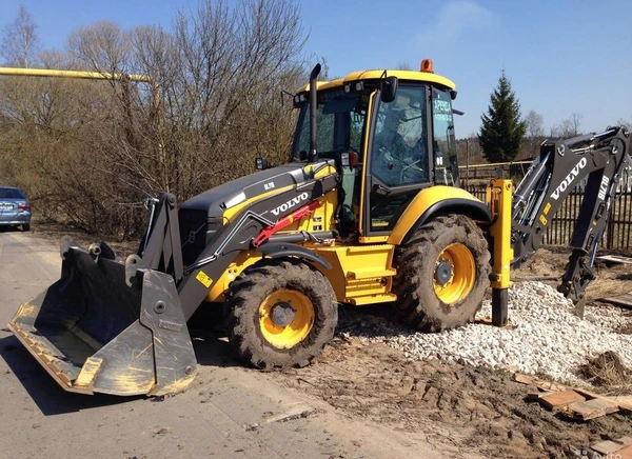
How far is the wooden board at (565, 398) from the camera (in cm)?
465.2
